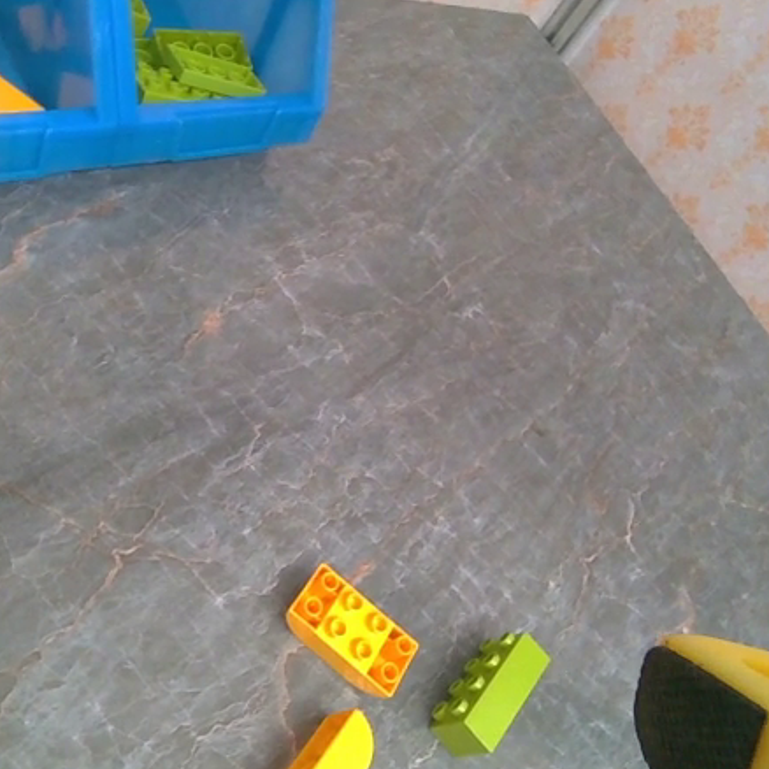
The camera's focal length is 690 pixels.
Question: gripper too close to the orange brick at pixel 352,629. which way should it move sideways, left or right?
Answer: left

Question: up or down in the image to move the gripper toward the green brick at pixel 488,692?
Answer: down

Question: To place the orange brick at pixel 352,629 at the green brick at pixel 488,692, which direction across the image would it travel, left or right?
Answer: right

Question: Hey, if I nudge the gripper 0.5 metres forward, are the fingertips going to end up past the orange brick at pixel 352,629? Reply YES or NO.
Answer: YES

